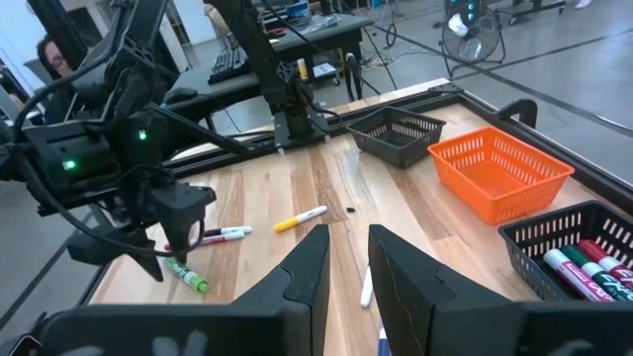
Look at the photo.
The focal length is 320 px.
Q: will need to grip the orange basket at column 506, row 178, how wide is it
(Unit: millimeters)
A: 168 millimeters
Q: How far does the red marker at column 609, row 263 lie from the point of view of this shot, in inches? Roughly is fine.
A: 12 inches
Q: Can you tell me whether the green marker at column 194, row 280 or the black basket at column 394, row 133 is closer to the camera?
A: the green marker
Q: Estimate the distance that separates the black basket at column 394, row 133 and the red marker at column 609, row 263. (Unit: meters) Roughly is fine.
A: 0.41 meters
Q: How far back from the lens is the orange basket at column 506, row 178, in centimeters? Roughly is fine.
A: 47 centimeters
